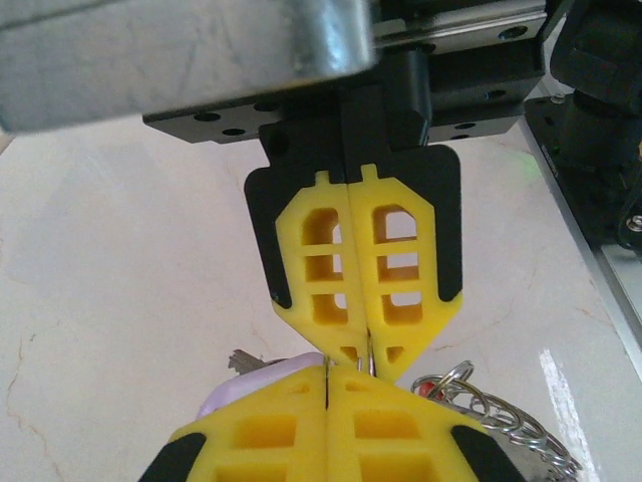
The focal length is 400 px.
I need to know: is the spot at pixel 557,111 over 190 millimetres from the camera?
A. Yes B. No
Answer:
A.
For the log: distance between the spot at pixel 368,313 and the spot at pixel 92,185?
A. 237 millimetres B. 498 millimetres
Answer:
B.
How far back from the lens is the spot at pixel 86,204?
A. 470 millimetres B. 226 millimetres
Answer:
A.
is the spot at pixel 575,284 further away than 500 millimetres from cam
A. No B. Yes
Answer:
A.
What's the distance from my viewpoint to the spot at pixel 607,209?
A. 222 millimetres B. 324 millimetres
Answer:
B.
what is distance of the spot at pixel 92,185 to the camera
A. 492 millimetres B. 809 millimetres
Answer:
A.
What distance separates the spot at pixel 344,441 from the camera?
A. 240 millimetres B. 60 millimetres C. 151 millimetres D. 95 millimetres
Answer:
B.
